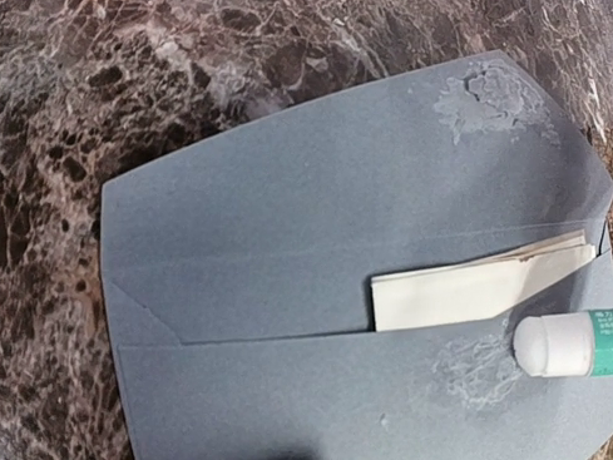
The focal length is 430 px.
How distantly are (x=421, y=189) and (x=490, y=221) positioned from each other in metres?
0.032

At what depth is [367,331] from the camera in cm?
10.4

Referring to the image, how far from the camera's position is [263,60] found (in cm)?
10.6

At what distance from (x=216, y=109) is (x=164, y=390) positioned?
64 millimetres

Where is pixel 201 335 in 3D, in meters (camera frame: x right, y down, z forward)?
(-0.022, 0.022, 0.086)

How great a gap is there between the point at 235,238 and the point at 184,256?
0.038 ft

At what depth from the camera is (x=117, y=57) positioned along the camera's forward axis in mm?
88

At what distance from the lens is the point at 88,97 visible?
0.084 m

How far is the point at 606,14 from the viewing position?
26.7 cm

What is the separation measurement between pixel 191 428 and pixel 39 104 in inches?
3.01

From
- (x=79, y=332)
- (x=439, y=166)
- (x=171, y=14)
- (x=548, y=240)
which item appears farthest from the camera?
(x=548, y=240)

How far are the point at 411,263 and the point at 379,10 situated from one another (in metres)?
0.084

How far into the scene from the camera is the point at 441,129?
126mm

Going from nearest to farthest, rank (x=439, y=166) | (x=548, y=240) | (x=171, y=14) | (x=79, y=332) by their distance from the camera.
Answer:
(x=79, y=332) < (x=171, y=14) < (x=439, y=166) < (x=548, y=240)

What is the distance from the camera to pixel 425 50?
0.448ft

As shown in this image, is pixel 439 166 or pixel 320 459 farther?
pixel 439 166

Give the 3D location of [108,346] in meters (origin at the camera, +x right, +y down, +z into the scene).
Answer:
(-0.040, 0.023, 0.078)

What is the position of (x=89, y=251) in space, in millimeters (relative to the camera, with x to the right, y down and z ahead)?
(-44, 4, 80)

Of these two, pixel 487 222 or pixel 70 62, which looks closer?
pixel 70 62

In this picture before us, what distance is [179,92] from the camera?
0.094 metres

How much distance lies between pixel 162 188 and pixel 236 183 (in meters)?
0.016

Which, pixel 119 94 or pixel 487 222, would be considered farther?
pixel 487 222

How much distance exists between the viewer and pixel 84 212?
0.080 m
